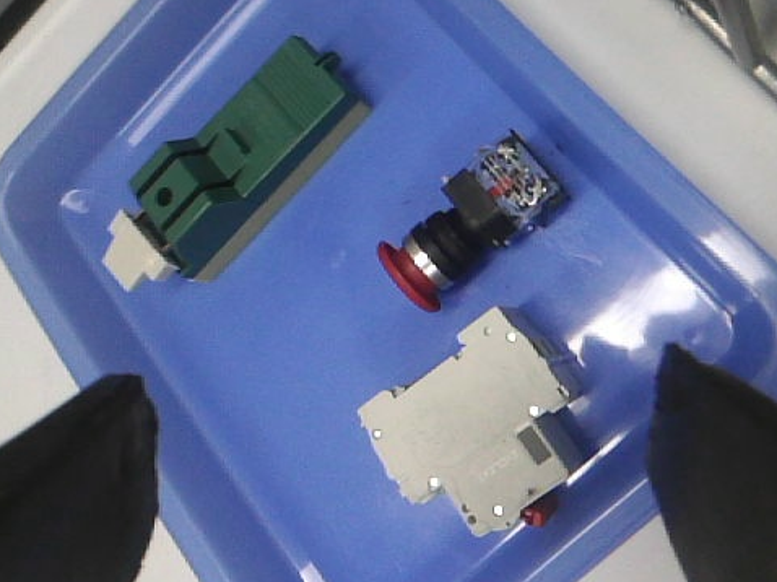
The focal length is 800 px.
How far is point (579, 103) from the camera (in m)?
0.312
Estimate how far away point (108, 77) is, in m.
0.405
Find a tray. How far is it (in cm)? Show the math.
Location: (259, 361)
Endpoints: (90, 59), (608, 549)
Span in pixels = √((608 - 90)² + (549 - 59)²) = 713 px
Actual span ≈ 32.8 cm
Depth = focal length × actual span / span in pixels = 800 × 32.8 / 713 = 36.8 cm
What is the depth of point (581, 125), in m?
0.311
